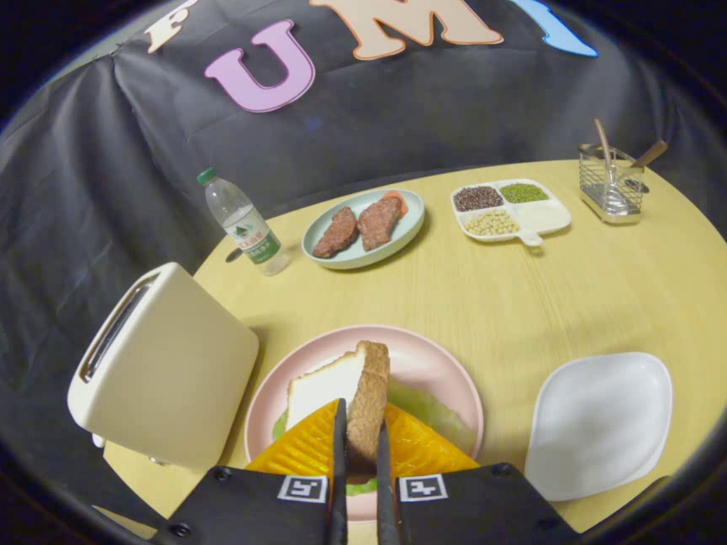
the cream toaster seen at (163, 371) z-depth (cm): 19.0
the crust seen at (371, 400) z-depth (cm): 11.3
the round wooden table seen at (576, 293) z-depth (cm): 23.2
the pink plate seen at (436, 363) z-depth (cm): 22.2
